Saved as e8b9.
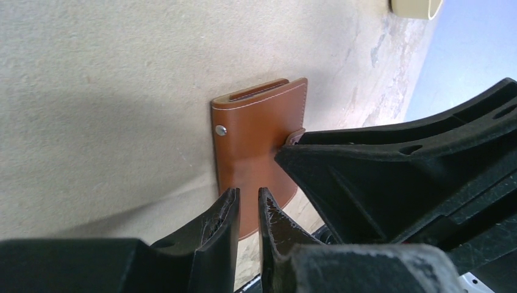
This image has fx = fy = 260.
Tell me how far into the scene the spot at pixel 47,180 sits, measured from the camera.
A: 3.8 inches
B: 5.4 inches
A
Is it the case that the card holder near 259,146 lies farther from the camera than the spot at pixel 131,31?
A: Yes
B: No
A
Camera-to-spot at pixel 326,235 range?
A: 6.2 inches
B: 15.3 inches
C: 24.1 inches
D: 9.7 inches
B
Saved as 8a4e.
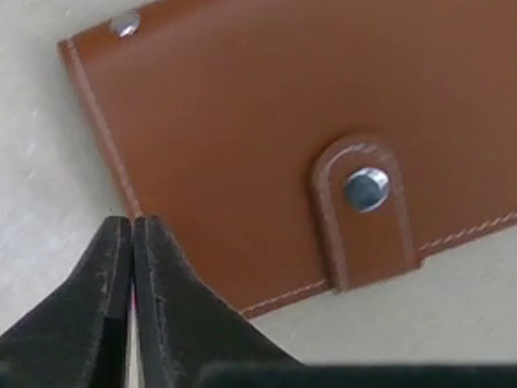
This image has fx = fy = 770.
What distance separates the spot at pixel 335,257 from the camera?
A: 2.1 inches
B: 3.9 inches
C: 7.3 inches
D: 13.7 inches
C
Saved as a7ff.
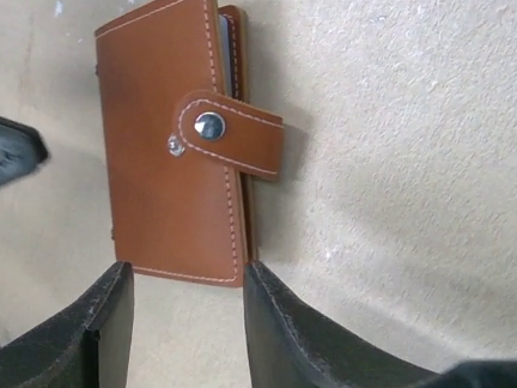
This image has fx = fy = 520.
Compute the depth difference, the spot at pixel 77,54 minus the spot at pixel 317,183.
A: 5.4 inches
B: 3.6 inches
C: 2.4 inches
C
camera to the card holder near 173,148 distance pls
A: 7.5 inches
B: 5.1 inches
A
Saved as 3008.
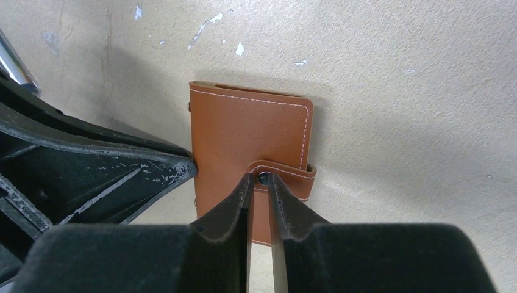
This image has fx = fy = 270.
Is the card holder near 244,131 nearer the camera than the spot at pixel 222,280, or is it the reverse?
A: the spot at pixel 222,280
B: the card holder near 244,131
A
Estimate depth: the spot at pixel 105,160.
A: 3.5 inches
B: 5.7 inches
B
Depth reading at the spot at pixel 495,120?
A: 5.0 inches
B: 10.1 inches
A
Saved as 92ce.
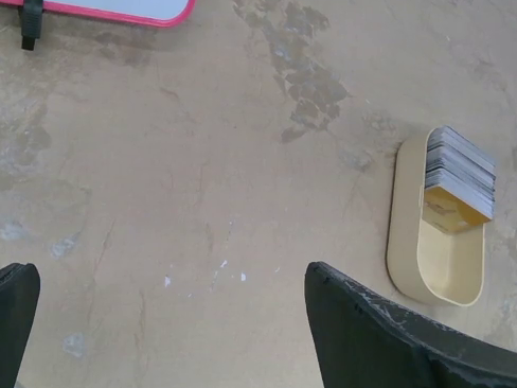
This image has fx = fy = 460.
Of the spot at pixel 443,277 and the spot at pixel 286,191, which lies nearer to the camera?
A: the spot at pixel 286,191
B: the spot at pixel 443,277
A
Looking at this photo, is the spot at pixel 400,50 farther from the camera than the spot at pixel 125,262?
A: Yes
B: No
A
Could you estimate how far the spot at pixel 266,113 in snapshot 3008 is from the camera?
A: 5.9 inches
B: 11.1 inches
A
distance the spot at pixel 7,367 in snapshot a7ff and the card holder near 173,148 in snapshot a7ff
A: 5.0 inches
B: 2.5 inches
A
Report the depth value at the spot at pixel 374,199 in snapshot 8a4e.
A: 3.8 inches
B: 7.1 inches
B
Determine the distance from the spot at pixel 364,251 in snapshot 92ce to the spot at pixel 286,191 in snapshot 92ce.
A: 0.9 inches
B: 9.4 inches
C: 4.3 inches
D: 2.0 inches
C
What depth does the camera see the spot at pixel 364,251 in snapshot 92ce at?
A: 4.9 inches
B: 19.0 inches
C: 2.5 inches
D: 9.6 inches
B
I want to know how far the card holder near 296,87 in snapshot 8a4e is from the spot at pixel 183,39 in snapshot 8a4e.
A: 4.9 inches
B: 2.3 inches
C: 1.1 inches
C
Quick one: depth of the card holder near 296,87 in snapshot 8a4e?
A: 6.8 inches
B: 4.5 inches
A
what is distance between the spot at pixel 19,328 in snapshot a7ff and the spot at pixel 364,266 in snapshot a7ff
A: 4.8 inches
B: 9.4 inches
B
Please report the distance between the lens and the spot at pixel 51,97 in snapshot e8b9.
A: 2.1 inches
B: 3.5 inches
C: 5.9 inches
B
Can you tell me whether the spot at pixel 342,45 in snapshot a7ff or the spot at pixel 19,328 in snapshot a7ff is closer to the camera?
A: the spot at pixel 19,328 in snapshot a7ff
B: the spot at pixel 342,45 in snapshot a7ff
B
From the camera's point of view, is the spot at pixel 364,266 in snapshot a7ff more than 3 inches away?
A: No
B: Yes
B
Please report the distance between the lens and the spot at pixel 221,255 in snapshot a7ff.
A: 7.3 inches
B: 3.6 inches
A
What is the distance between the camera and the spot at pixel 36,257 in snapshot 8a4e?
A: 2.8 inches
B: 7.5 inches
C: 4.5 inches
B
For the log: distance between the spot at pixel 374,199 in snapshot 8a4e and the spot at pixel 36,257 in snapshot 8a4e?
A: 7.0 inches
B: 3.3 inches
B
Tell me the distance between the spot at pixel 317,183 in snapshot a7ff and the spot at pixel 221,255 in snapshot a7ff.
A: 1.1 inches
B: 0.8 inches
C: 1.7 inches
C
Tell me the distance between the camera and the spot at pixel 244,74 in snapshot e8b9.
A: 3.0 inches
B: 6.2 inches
B
